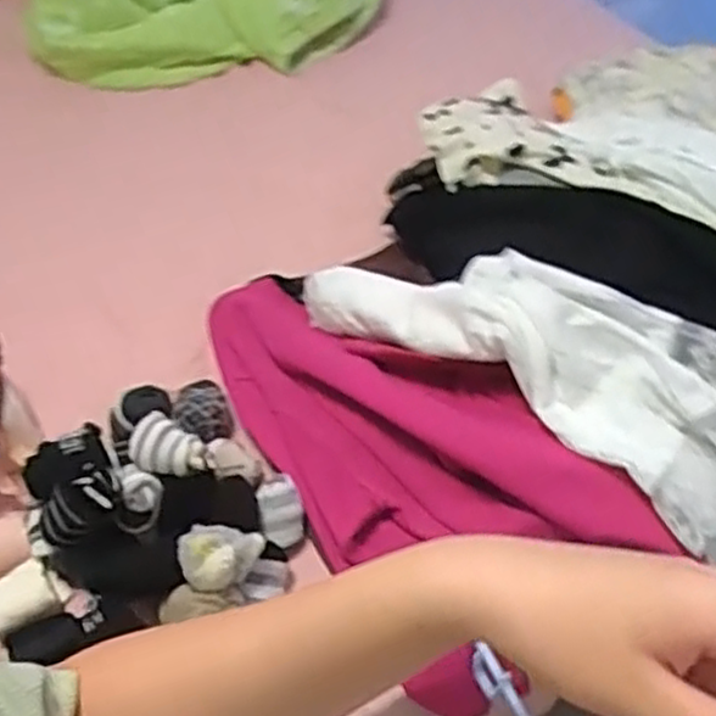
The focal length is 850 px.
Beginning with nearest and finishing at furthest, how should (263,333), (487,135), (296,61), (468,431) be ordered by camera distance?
(468,431) → (263,333) → (487,135) → (296,61)

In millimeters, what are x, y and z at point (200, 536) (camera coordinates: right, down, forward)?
(-153, 174, 837)

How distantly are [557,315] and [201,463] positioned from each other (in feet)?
1.397

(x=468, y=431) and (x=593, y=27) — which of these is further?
(x=593, y=27)

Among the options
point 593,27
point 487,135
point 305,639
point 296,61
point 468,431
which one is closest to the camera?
point 305,639

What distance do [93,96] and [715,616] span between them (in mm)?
1603

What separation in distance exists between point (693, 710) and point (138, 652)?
0.222m

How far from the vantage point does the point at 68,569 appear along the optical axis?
915 millimetres

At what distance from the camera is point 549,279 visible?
101.4 centimetres

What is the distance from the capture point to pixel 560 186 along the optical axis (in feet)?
3.663

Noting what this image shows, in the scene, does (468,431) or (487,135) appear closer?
(468,431)

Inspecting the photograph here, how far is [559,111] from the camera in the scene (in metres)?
1.439

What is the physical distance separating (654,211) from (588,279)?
0.476 ft

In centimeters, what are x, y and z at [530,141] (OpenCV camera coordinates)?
(23.6, -29.6, 114.7)

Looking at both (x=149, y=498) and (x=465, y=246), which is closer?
(x=149, y=498)

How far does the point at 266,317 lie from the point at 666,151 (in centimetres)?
59.4

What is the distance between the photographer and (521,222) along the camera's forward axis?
1.111 m

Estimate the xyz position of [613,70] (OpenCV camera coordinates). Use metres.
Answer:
(0.435, -0.491, 1.419)

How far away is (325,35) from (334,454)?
0.925 metres

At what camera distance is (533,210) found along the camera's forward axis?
1.110 metres

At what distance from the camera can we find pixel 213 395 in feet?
3.372

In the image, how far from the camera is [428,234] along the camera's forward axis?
1.189 meters

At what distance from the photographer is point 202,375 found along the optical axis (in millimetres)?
1067
